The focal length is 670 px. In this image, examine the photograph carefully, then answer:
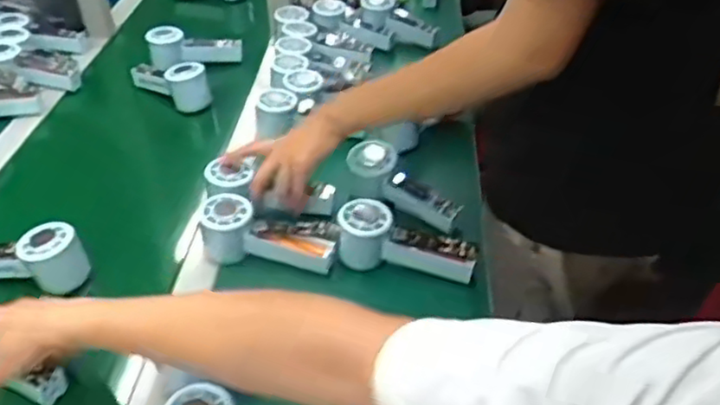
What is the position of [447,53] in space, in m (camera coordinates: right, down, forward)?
(0.080, -0.136, 0.610)

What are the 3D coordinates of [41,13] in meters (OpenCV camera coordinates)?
(-0.572, -0.340, 1.206)

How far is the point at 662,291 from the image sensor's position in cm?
130.0

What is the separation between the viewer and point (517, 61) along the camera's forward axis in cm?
60.6

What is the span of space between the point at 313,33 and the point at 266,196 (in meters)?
0.417

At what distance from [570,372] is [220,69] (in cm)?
93.2

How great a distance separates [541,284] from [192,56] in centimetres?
68.4

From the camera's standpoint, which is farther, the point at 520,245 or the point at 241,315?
the point at 520,245

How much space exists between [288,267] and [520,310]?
386mm

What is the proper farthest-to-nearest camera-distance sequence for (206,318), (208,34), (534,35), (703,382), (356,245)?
(208,34), (356,245), (534,35), (206,318), (703,382)

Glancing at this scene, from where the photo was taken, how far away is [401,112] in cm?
68.3

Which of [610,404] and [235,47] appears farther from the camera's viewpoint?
[235,47]

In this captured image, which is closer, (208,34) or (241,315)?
(241,315)

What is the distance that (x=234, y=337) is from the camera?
45.2 centimetres

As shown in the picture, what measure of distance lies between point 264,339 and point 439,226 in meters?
0.398

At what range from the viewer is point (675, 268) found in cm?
128.2

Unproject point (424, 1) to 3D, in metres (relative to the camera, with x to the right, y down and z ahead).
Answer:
(0.126, -0.393, 1.310)

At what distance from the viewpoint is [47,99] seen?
3.494 feet

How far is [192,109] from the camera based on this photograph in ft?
3.405

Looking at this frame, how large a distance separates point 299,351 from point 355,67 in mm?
693

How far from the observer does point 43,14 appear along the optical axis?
3.947ft

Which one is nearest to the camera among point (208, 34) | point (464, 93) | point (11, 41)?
point (464, 93)

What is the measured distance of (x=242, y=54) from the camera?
113.9 centimetres
